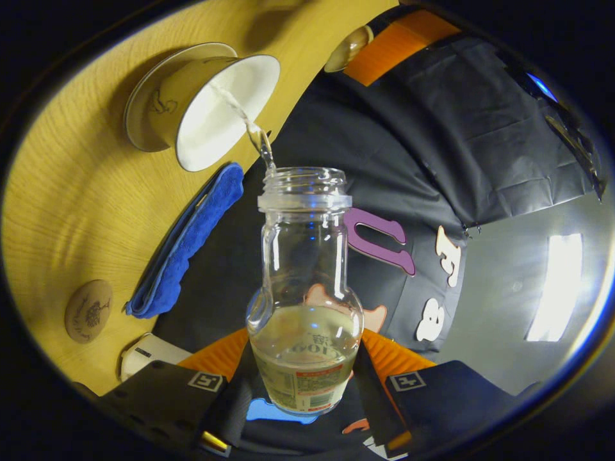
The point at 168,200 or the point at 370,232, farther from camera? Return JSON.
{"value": "point at 370,232"}
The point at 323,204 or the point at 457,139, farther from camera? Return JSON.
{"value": "point at 457,139"}
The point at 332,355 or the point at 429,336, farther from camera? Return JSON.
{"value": "point at 429,336"}
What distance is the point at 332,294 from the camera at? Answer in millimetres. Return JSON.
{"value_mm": 91}
